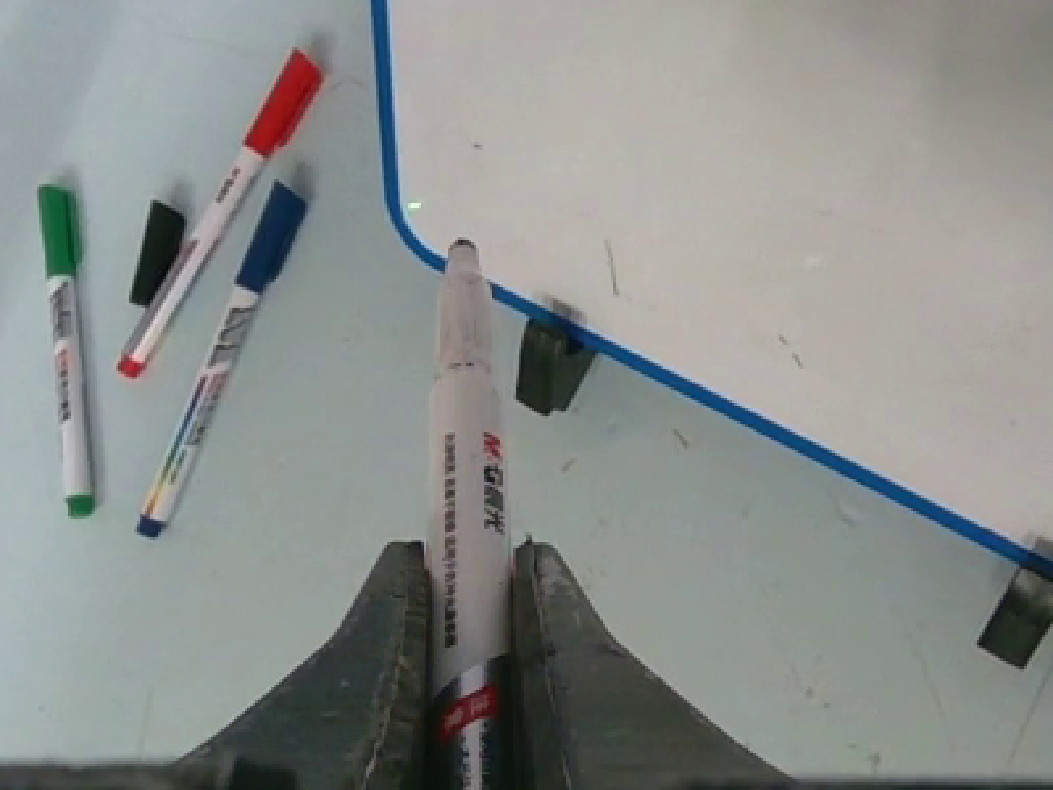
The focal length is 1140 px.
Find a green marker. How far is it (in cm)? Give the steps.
Position in the image: (59, 211)
Edges: (56, 187), (83, 515)
Size in pixels = √((83 - 56)² + (515 - 187)²) = 329 px
Actual size ≈ 13.9 cm
Depth = focal length · actual size / size in pixels = 1140 · 13.9 / 329 = 48.2 cm
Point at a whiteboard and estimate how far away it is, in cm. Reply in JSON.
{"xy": [1012, 127], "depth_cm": 22.8}
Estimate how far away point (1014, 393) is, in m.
0.264
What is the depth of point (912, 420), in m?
0.287
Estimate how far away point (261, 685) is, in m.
0.402
